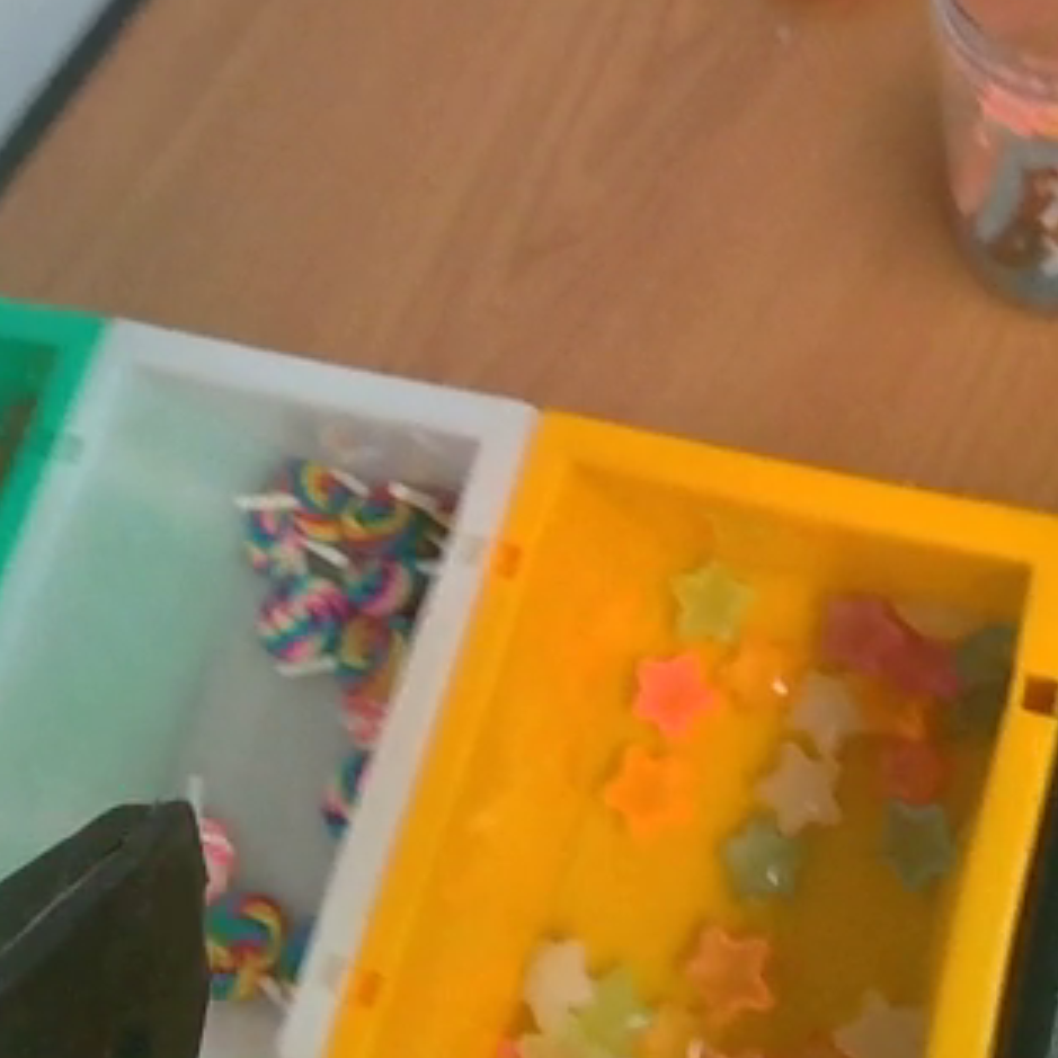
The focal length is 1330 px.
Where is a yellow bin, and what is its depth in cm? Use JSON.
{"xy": [549, 853], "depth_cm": 32.1}
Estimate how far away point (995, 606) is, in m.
0.290
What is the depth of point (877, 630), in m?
0.325
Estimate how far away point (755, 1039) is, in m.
0.304
